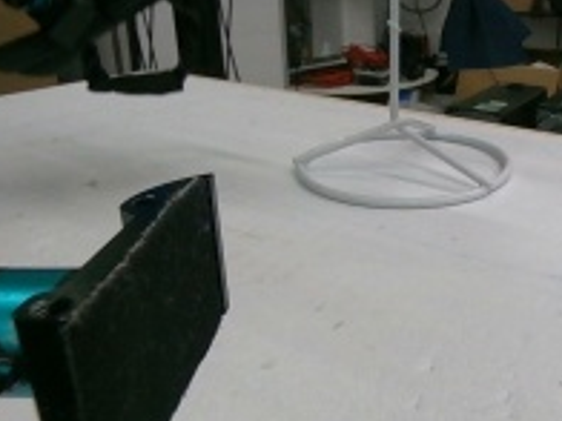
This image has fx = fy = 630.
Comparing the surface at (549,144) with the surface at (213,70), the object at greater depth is the surface at (213,70).
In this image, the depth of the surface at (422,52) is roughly 3.31 m.
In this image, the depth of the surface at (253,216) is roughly 0.34 m.
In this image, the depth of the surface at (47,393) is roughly 0.07 m.
